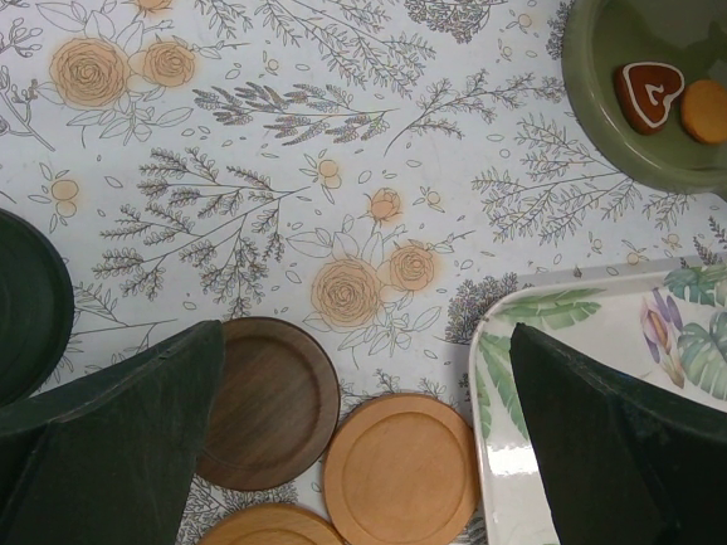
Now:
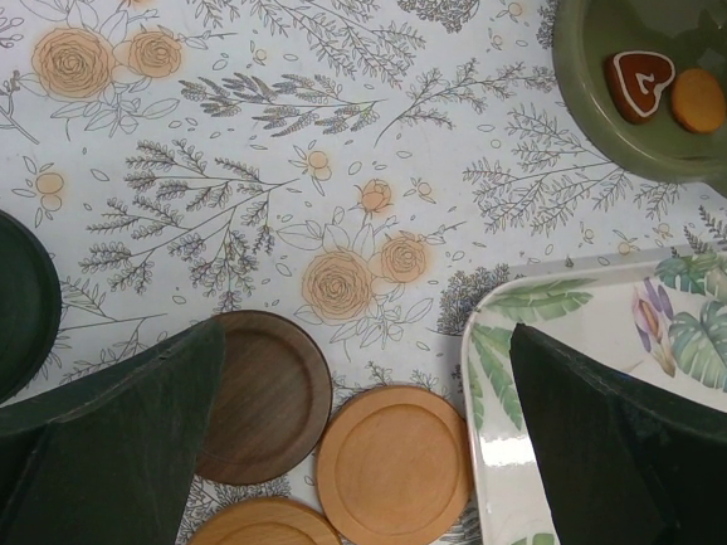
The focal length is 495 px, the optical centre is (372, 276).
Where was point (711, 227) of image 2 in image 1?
[720, 237]
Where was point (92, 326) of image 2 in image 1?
[104, 331]
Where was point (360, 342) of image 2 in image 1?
[368, 350]
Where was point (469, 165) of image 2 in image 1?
[478, 174]
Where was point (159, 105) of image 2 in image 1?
[172, 113]
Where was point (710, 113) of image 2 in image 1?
[719, 124]
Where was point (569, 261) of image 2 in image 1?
[577, 270]
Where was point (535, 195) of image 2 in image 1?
[543, 205]
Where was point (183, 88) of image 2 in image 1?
[196, 97]
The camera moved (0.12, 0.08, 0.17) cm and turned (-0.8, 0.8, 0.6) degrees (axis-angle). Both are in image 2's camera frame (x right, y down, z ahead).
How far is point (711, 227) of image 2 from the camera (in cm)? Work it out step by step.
Match in image 1: (720, 237)
Lens distortion: small
Corrected for the turn = (720, 237) rotated by (0.8, -0.8, -0.6) degrees = (710, 227)
Disparity in x = 710 - 711 = -1 px, too small to triangulate
Depth ~ 32.8 cm
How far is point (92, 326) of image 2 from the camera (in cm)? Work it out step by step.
Match in image 1: (104, 331)
Lens distortion: small
Corrected for the turn = (104, 331) rotated by (0.8, -0.8, -0.6) degrees = (96, 327)
Disparity in x = 96 - 92 = 4 px, too small to triangulate
Depth ~ 24.9 cm
